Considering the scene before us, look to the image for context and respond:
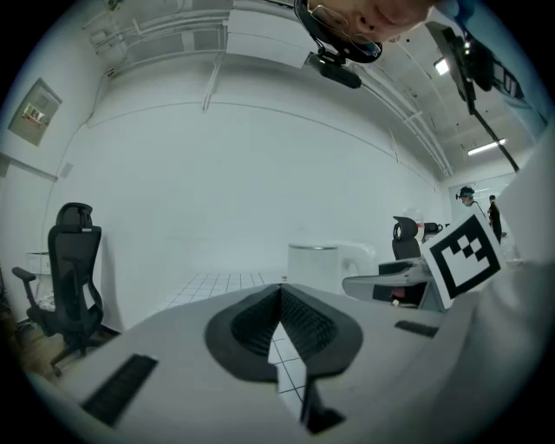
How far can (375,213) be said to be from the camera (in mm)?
1135

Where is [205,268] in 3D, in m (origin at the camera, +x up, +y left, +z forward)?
(-0.297, 0.459, 0.718)

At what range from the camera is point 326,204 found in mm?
978

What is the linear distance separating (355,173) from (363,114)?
1.002 meters

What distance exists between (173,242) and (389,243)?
1946mm

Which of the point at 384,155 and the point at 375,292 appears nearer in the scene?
the point at 375,292

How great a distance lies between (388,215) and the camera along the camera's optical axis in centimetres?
119.7

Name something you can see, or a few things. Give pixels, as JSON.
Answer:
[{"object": "kettle", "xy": [315, 265]}]

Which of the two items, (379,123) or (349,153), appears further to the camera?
(379,123)

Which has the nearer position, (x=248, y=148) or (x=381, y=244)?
(x=248, y=148)

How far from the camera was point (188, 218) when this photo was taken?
0.713m

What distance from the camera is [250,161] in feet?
2.760

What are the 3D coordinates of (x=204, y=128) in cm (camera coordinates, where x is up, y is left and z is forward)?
(66.9, 54.9, 76.1)

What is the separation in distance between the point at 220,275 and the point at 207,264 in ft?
0.380

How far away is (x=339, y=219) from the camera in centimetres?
100.3

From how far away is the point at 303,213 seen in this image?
0.921m

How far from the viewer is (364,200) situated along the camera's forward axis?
1.098 metres

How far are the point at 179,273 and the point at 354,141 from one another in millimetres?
1864
